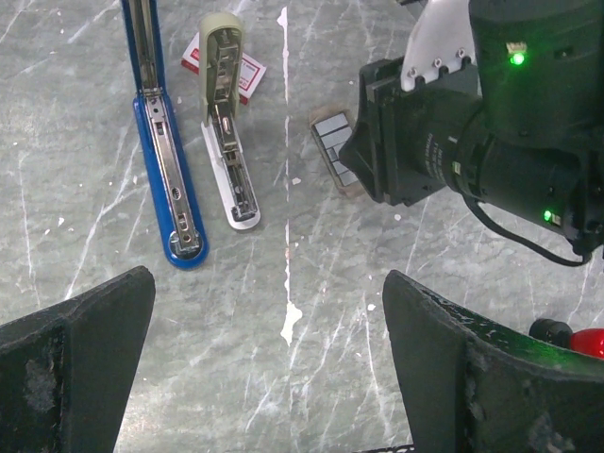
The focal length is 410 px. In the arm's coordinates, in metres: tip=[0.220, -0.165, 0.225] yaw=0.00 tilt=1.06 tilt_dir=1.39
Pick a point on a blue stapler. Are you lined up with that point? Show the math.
Blue stapler: at (164, 165)
Where the gripper would land, going straight down: (199, 283)
Gap right in the picture ≈ -0.036 m
Gap up in the picture ≈ 0.093 m
Picture right, in the arm's axes = (cos(yaw), sin(yaw)) = (cos(0.00), sin(0.00)) = (1.000, 0.000)
Picture up, in the arm's axes = (-sin(yaw), cos(yaw)) = (0.000, 1.000)
Move = gap right · picture right + gap up · picture up = -0.036 · (1.000, 0.000) + 0.093 · (0.000, 1.000) = (-0.036, 0.093) m
Target = tip + move = (0.220, -0.165) + (-0.036, 0.093) = (0.184, -0.072) m
Distance to move = √((-0.036)² + 0.093²) = 0.100 m
Lined up (within 0.02 m)? 0.100 ≥ 0.02, so no
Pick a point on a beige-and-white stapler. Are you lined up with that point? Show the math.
Beige-and-white stapler: at (226, 142)
Where the gripper would land, going straight down: (199, 283)
Gap right in the picture ≈ 0.013 m
Gap up in the picture ≈ 0.116 m
Picture right, in the arm's axes = (cos(yaw), sin(yaw)) = (cos(0.00), sin(0.00)) = (1.000, 0.000)
Picture up, in the arm's axes = (-sin(yaw), cos(yaw)) = (0.000, 1.000)
Move = gap right · picture right + gap up · picture up = 0.013 · (1.000, 0.000) + 0.116 · (0.000, 1.000) = (0.013, 0.116) m
Target = tip + move = (0.220, -0.165) + (0.013, 0.116) = (0.233, -0.049) m
Distance to move = √(0.013² + 0.116²) = 0.117 m
Lined up (within 0.02 m)? 0.117 ≥ 0.02, so no
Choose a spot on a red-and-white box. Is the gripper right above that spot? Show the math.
Red-and-white box: at (255, 75)
Where the gripper would land, going straight down: (199, 283)
Gap right in the picture ≈ 0.039 m
Gap up in the picture ≈ 0.188 m
Picture right, in the arm's axes = (cos(yaw), sin(yaw)) = (cos(0.00), sin(0.00)) = (1.000, 0.000)
Picture up, in the arm's axes = (-sin(yaw), cos(yaw)) = (0.000, 1.000)
Move = gap right · picture right + gap up · picture up = 0.039 · (1.000, 0.000) + 0.188 · (0.000, 1.000) = (0.039, 0.188) m
Target = tip + move = (0.220, -0.165) + (0.039, 0.188) = (0.259, 0.023) m
Distance to move = √(0.039² + 0.188²) = 0.192 m
Lined up (within 0.02 m)? 0.192 ≥ 0.02, so no
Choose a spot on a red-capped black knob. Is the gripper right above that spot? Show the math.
Red-capped black knob: at (596, 344)
Where the gripper would land, going straight down: (199, 283)
Gap right in the picture ≈ 0.363 m
Gap up in the picture ≈ -0.054 m
Picture right, in the arm's axes = (cos(yaw), sin(yaw)) = (cos(0.00), sin(0.00)) = (1.000, 0.000)
Picture up, in the arm's axes = (-sin(yaw), cos(yaw)) = (0.000, 1.000)
Move = gap right · picture right + gap up · picture up = 0.363 · (1.000, 0.000) + (-0.054) · (0.000, 1.000) = (0.363, -0.054) m
Target = tip + move = (0.220, -0.165) + (0.363, -0.054) = (0.583, -0.219) m
Distance to move = √(0.363² + (-0.054)²) = 0.367 m
Lined up (within 0.02 m)? 0.367 ≥ 0.02, so no
